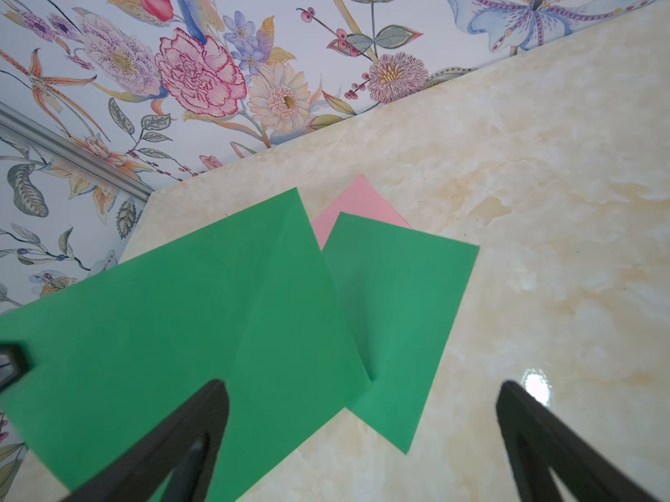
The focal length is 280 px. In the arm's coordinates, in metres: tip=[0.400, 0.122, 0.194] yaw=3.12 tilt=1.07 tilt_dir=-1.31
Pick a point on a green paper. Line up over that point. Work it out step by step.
Green paper: pixel (165, 325)
Going straight down, the gripper lands at: (462, 413)
Offset right in the image ≈ -0.136 m
Offset up in the image ≈ 0.041 m
Image right, in the arm's axes = (cos(yaw), sin(yaw)) = (cos(3.12), sin(3.12)) = (-1.000, 0.022)
Image up, in the arm's axes = (-sin(yaw), cos(yaw)) = (-0.022, -1.000)
Move = offset right × image right + offset up × image up = -0.136 × (-1.000, 0.022) + 0.041 × (-0.022, -1.000) = (0.135, -0.044) m
New position = tip + move = (0.400, 0.122) + (0.135, -0.044) = (0.535, 0.078) m
Distance to move = √(0.135² + (-0.044)²) = 0.142 m
Lined up before the move (within 0.02 m)? 0.142 ≥ 0.02, so no
